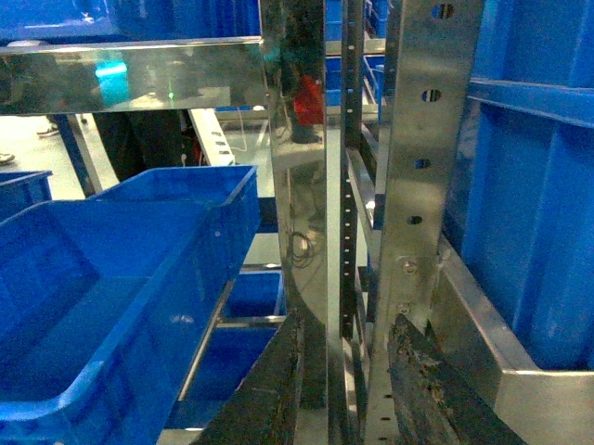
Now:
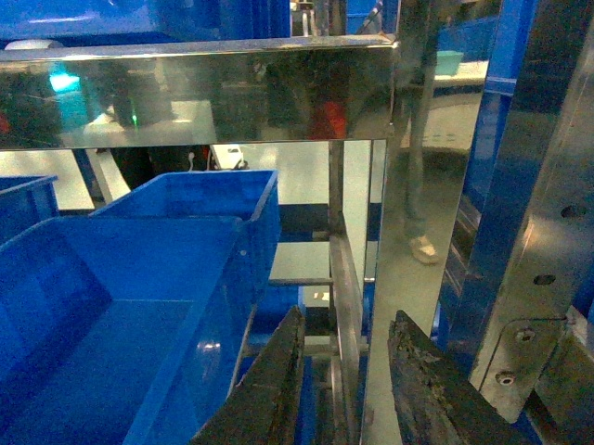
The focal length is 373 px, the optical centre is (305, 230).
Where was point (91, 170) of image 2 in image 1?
[84, 168]
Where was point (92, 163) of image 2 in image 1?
[85, 161]
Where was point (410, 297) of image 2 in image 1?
[301, 225]
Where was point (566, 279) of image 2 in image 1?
[430, 219]
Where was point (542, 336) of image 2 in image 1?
[424, 269]
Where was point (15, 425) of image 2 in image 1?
[10, 373]
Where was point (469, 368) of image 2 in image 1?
[374, 301]
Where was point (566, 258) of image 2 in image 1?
[427, 202]
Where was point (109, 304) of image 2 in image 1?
[96, 280]
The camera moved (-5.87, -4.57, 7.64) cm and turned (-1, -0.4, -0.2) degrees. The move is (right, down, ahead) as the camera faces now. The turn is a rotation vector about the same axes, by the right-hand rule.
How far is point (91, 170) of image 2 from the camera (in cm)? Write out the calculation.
Same point in image 1: (84, 168)
Lens distortion: small
Without the rotation = (84, 168) rotated by (1, 0.4, 0.2) degrees = (87, 161)
Parallax in y = 161 - 170 = -9 px, too small to triangulate
Depth: about 95.1 cm
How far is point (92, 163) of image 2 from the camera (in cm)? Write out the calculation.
Same point in image 1: (85, 161)
Lens distortion: small
Without the rotation = (85, 161) rotated by (1, 0.4, 0.2) degrees = (88, 154)
Parallax in y = 154 - 163 = -9 px, too small to triangulate
Depth: about 94.6 cm
